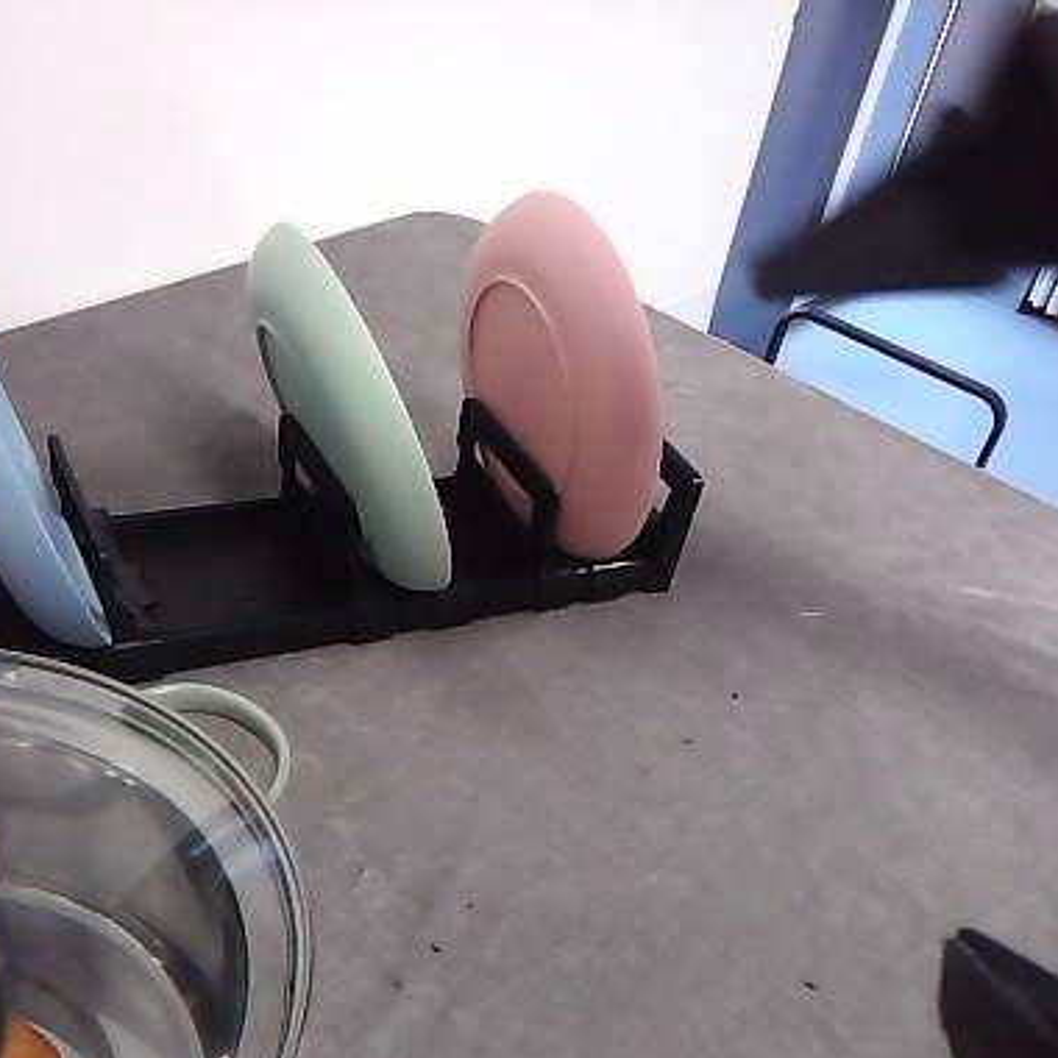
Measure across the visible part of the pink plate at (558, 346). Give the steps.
True size ≈ 17.3 cm
Edges: (485, 230), (652, 503)
Apparent size = √((652 − 485)² + (503 − 230)²) = 320 px
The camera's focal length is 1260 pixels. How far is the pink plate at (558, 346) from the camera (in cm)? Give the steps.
Distance from the camera = focal length × true size / apparent size = 1260 × 17.3 / 320 = 68.1 cm
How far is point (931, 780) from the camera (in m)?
0.676
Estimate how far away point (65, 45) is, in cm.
79.0
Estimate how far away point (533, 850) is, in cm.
58.8
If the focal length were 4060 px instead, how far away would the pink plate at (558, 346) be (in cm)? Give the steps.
Distance from the camera = focal length × true size / apparent size = 4060 × 17.3 / 320 = 219.5 cm
